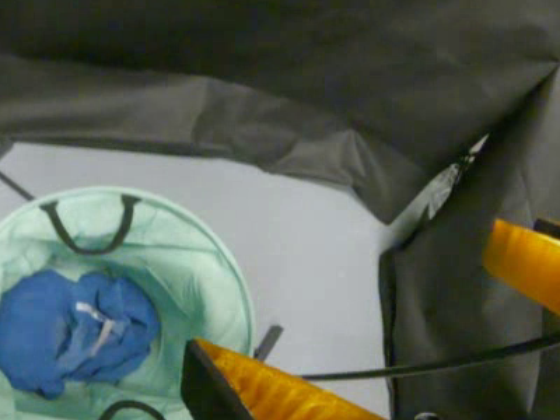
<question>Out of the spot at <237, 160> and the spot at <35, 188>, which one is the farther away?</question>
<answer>the spot at <237, 160></answer>
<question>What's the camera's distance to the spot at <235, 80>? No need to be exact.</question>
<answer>roughly 912 mm</answer>
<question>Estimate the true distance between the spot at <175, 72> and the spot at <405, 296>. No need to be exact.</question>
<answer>roughly 824 mm</answer>
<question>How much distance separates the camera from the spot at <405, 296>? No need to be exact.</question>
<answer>roughly 1117 mm</answer>
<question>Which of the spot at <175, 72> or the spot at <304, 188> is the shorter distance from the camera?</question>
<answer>the spot at <175, 72></answer>
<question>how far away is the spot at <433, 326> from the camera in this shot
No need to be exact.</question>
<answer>roughly 1026 mm</answer>
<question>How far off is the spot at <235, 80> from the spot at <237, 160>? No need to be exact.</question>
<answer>roughly 321 mm</answer>
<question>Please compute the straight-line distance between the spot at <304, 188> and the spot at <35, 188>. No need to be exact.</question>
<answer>roughly 721 mm</answer>
